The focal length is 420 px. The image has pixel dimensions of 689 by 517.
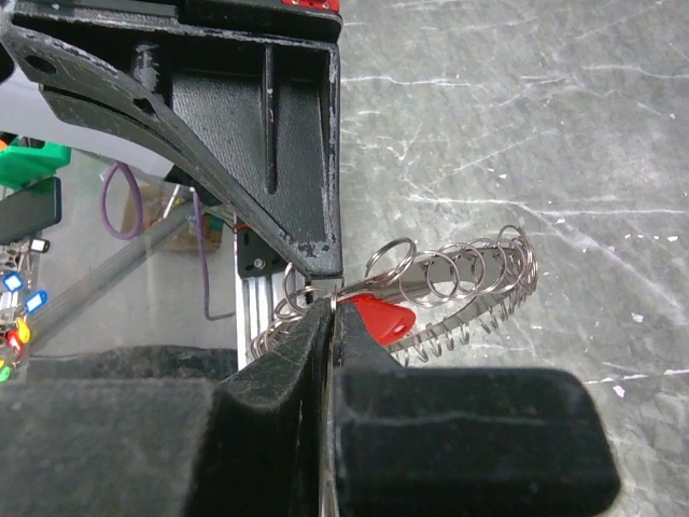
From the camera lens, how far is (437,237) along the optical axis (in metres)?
0.413

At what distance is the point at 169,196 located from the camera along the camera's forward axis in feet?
1.875

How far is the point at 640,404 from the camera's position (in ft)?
1.048

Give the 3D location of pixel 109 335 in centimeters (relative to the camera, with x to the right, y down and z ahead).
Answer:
(-32.2, 10.6, 55.6)

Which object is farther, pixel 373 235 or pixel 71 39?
pixel 373 235

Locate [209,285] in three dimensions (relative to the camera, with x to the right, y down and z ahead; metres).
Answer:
(-0.173, 0.037, 0.511)

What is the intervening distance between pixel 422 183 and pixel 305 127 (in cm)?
29.5

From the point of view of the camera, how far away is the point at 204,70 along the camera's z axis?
0.145 metres

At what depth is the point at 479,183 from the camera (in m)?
0.409

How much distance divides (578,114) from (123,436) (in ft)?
1.458

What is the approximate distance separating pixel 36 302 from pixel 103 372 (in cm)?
18.7

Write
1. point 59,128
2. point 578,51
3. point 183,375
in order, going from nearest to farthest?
1. point 59,128
2. point 578,51
3. point 183,375

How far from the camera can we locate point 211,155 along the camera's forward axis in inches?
5.40

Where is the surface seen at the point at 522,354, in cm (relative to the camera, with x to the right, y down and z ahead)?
(14.5, 8.5, 35.9)

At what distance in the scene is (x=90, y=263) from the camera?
0.604 metres

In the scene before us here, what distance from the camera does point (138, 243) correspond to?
574 mm

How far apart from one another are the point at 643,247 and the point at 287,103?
32.8 centimetres

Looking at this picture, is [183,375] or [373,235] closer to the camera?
[373,235]

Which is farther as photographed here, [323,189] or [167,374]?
[167,374]

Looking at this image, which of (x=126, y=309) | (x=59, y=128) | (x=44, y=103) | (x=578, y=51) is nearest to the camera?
(x=44, y=103)

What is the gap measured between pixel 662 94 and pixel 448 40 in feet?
0.701

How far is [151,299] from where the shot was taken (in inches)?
21.31

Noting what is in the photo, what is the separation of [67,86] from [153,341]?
0.448 meters
